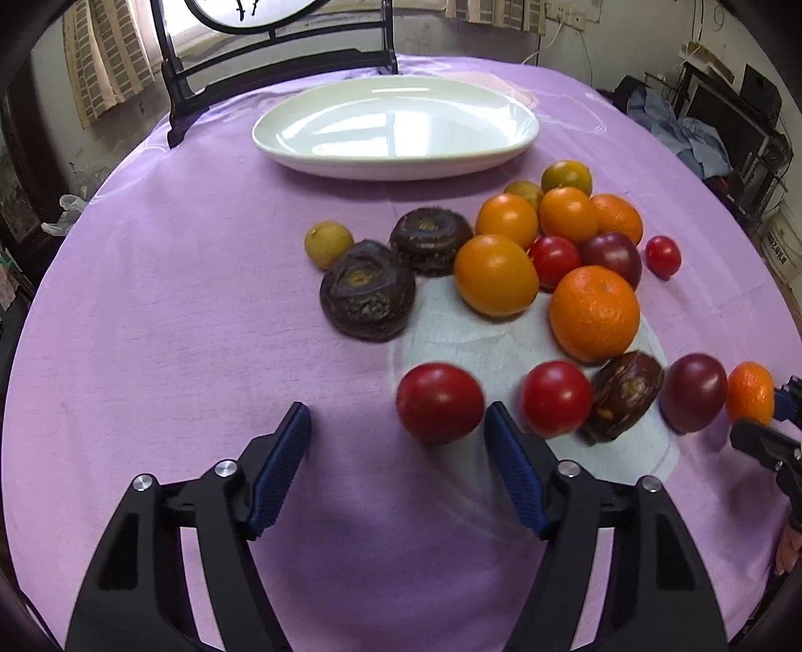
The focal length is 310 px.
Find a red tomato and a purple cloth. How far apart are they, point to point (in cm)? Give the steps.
Red tomato: at (440, 402), depth ≈ 9.8 cm
Purple cloth: at (150, 300), depth ≈ 15.3 cm
Offset across the image ≈ 18.0 cm
Depth offset = 15.3 − 9.8 = 5.5 cm
Distance = √(offset across the image² + depth offset²) = √(18.0² + 5.5²) = 18.8 cm
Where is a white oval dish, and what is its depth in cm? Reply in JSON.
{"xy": [395, 128], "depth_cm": 24.3}
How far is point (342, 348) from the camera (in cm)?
13.7
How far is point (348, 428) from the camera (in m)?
0.119
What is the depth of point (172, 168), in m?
0.243
